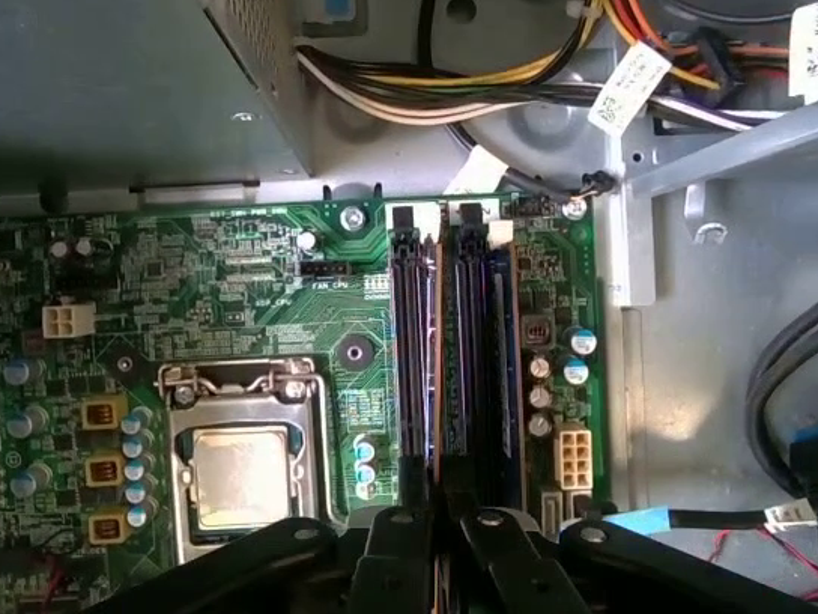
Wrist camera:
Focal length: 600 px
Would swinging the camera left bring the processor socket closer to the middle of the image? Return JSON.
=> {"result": "yes"}
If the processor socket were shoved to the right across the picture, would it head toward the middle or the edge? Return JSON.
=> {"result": "the middle"}
